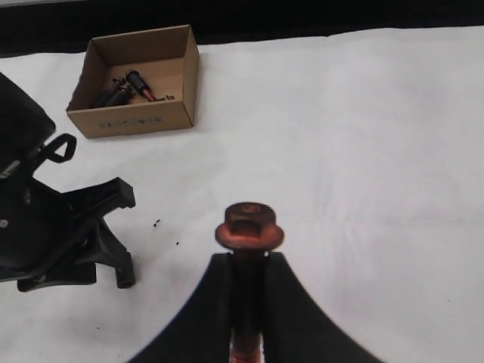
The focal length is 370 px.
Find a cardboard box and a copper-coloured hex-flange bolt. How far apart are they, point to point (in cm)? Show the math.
Cardboard box: pixel (163, 54), depth: about 55.4 cm
Copper-coloured hex-flange bolt: pixel (249, 232), depth: about 10.1 cm
Offset across the image: about 22.0 cm
Depth offset = 55.4 - 10.1 = 45.3 cm
Total distance = sqrt(offset across the image^2 + depth offset^2) = sqrt(22.0^2 + 45.3^2) = 50.4 cm
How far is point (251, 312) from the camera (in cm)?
10.2
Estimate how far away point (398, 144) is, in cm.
43.0
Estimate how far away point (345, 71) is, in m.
0.502
